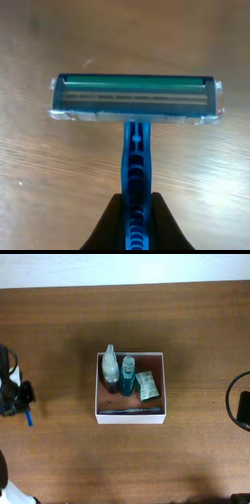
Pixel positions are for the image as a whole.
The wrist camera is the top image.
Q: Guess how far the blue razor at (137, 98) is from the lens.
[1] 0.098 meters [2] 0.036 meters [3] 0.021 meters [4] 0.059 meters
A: 4
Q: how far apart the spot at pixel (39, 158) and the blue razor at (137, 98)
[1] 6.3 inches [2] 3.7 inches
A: 2
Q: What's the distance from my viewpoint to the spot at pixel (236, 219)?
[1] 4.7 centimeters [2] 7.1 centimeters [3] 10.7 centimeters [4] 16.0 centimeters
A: 4
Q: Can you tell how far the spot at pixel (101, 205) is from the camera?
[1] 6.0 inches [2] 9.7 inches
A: 1
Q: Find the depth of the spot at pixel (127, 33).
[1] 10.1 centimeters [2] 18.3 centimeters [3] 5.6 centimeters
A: 1
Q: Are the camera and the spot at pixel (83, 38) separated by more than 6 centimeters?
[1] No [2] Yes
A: 2
